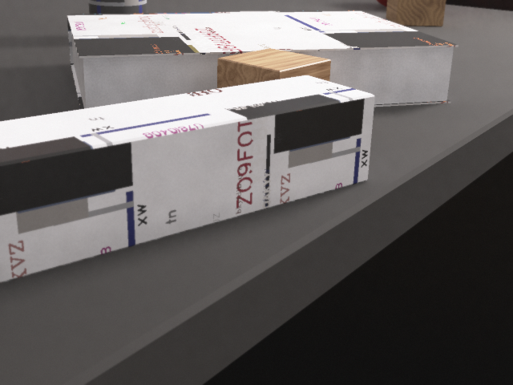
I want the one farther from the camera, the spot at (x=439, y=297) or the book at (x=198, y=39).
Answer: The spot at (x=439, y=297).
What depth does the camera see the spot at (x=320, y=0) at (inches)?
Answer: 34.7 inches.
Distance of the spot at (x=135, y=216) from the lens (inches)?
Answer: 9.3 inches.
